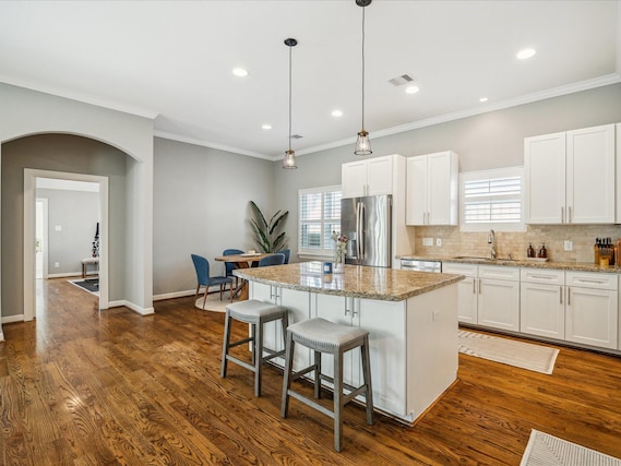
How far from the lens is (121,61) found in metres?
3.52

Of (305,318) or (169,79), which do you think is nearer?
(305,318)

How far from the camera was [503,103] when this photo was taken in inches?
170

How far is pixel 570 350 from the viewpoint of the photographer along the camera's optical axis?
11.2 ft

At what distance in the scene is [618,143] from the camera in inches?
131

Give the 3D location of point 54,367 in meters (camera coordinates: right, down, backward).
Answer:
(-2.41, 1.26, -3.22)

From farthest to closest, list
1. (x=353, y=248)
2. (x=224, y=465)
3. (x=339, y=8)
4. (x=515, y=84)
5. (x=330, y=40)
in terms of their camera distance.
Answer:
(x=353, y=248)
(x=515, y=84)
(x=330, y=40)
(x=339, y=8)
(x=224, y=465)

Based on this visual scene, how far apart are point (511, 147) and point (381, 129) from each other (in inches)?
80.9

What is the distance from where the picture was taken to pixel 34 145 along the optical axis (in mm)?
4854

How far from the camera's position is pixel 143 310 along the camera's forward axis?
16.8ft

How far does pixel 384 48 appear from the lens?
315cm

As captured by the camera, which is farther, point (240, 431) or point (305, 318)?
point (305, 318)

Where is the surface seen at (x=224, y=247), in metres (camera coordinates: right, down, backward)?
(-1.79, 0.30, -6.99)

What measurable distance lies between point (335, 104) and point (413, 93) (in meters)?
1.06

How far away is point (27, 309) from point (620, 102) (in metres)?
7.92

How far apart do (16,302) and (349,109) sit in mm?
5380

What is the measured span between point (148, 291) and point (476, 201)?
5011mm

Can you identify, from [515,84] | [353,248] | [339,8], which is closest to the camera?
[339,8]

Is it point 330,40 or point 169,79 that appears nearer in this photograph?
point 330,40

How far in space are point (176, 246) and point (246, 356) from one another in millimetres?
3541

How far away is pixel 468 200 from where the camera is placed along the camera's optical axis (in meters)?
4.69

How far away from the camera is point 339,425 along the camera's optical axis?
1.95 m

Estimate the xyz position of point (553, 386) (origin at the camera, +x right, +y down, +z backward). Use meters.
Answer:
(2.00, 1.26, -2.66)
